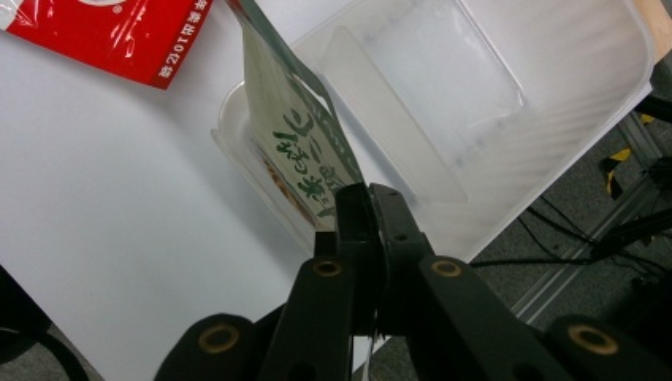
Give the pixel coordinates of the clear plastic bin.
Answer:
[555,119]

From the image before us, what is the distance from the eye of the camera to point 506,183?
0.231 metres

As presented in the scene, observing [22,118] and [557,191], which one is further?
[557,191]

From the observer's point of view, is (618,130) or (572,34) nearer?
(572,34)

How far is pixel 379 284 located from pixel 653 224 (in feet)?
4.208

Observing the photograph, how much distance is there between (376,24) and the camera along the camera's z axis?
259mm

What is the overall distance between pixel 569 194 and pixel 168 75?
1.190 meters

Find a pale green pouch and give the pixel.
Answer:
[294,135]

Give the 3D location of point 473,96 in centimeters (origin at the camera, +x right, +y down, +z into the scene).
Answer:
(11.1, -7.6, 27.7)

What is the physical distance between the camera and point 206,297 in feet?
0.742

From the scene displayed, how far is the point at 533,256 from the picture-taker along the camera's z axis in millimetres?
1022

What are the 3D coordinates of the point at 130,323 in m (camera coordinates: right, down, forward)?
(-0.129, 0.084, 0.216)

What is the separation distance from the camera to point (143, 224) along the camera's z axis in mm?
219

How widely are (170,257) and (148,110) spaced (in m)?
0.096

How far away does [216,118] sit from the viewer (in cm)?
23.1

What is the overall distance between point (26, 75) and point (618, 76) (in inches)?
14.56

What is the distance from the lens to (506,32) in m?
0.269

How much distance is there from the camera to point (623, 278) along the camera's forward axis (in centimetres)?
108.8

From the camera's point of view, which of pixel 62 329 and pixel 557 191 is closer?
pixel 62 329
